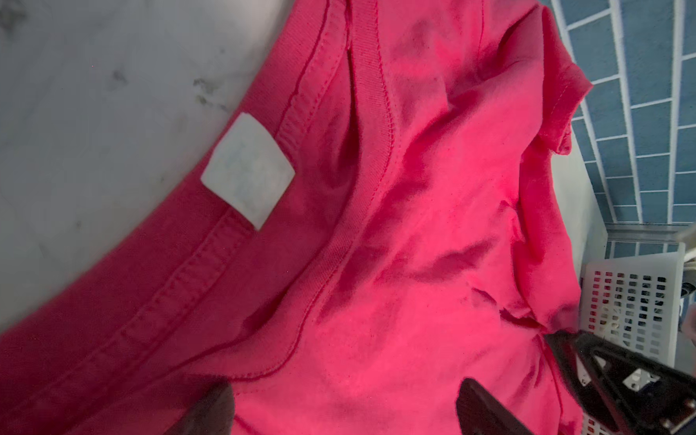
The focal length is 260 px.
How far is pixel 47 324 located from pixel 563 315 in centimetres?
37.5

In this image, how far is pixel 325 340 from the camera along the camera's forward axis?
0.358 ft

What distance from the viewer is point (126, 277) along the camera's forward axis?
0.07 m

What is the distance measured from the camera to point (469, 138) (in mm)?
153

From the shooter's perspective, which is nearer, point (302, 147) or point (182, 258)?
point (182, 258)

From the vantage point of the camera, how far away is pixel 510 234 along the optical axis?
23.7 centimetres

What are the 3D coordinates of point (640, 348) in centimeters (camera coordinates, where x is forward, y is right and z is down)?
(37.8, 42.7, 17.7)

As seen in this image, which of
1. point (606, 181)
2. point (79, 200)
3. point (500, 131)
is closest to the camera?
point (79, 200)

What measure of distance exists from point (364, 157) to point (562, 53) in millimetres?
204

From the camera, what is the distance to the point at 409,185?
13.4cm

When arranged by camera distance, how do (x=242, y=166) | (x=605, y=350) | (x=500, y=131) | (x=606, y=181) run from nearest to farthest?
(x=242, y=166) → (x=500, y=131) → (x=605, y=350) → (x=606, y=181)

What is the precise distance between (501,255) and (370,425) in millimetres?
160

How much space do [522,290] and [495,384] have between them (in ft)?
0.28

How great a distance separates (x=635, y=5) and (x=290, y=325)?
1.386 feet

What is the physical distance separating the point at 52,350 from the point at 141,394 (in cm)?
2.5

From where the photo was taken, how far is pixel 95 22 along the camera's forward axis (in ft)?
0.24

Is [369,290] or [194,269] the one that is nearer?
[194,269]

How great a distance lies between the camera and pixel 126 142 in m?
0.08

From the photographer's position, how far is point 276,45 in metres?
0.11

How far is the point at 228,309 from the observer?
91mm

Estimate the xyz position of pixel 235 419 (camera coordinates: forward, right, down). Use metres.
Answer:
(0.090, -0.041, 0.069)

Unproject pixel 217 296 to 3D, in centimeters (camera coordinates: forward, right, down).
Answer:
(9.0, -4.6, 2.6)

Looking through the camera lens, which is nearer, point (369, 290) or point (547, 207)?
point (369, 290)
